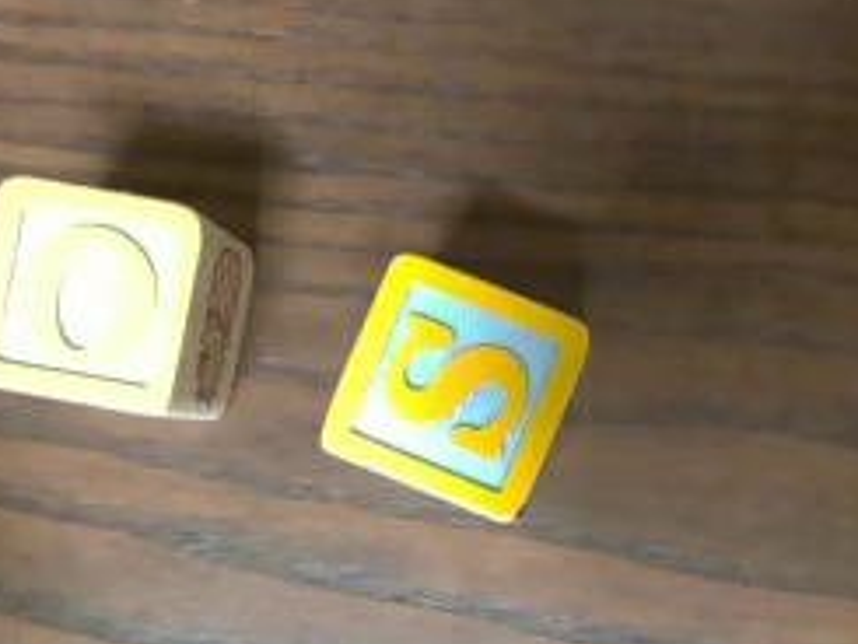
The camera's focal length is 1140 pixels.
<question>I'm curious how wide the yellow cube @ 471,358 is.
1. 2.9cm
2. 1.8cm</question>
<answer>1.</answer>
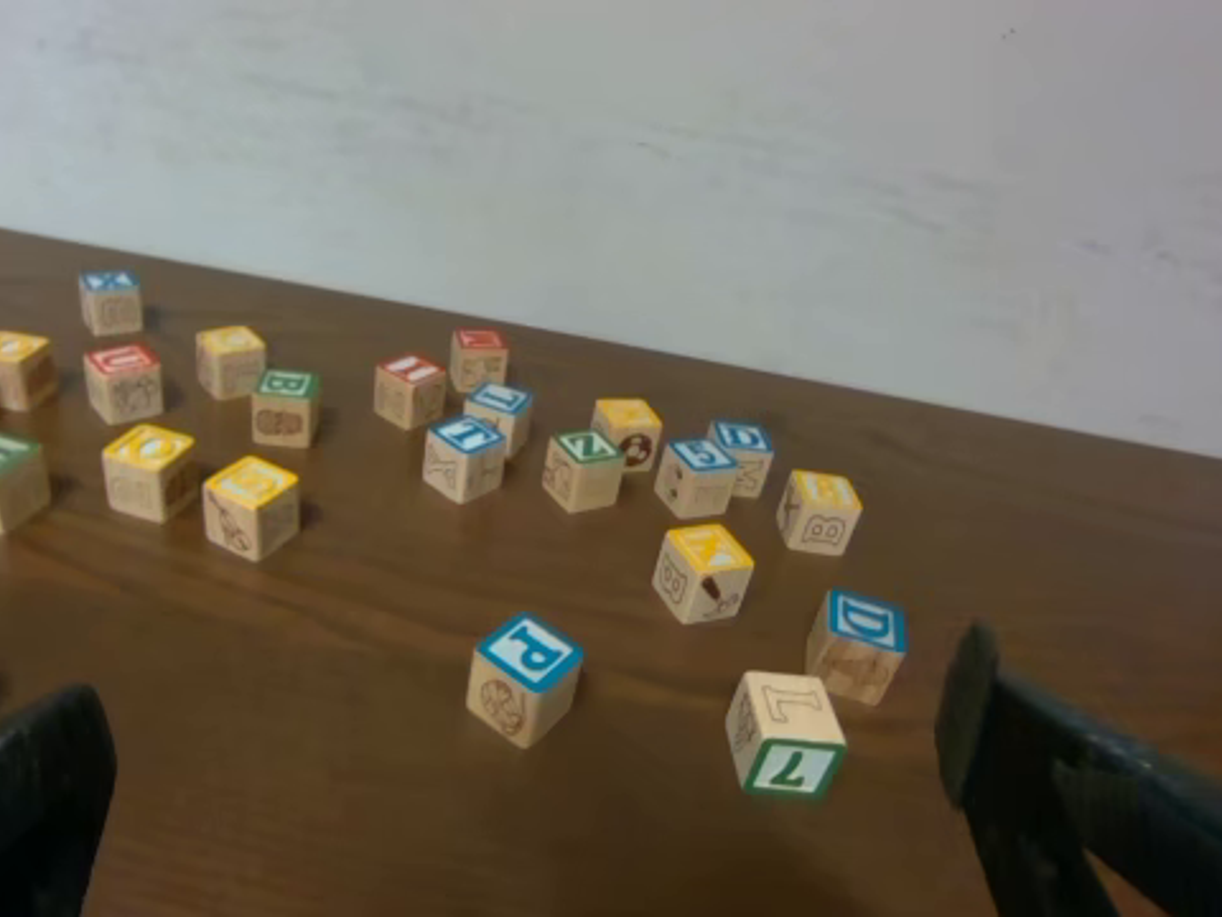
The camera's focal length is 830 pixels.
<question>I'm curious how wide the cube @ 523,661 is.
1. 2.2cm
2. 4.1cm</question>
<answer>2.</answer>
